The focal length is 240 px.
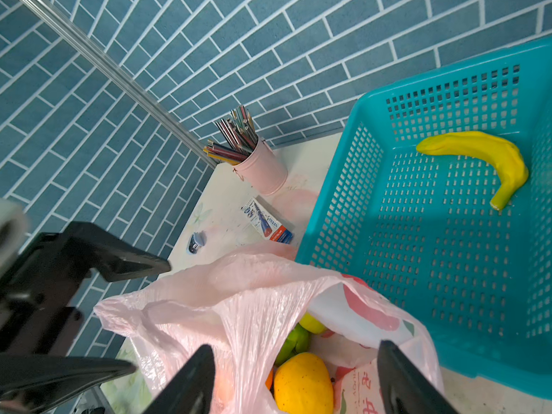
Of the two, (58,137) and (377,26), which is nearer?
(377,26)

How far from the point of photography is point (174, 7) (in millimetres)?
533

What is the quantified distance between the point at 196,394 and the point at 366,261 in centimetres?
34.0

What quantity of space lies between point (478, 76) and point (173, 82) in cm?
71.1

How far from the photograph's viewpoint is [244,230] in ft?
2.025

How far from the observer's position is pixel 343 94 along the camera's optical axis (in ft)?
1.775

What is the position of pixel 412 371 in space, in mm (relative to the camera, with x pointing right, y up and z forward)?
(42, -48, 71)

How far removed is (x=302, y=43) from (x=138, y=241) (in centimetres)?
70.6

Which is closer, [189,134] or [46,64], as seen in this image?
[46,64]

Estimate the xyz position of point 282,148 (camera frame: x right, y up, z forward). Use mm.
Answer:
(23, 156, 705)

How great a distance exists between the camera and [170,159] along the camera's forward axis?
2.894 feet

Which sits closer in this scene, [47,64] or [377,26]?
[377,26]

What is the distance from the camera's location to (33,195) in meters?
0.638

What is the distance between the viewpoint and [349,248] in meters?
0.373

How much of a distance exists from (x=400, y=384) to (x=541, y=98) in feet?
1.323

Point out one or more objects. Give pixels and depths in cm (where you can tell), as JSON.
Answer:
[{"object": "teal mesh basket", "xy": [471, 63]}, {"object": "yellow lemon", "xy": [304, 386], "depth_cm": 26.5}, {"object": "toothpaste box", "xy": [269, 224], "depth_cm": 54.3}]

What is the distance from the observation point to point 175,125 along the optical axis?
2.888 feet

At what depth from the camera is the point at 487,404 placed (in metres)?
0.219
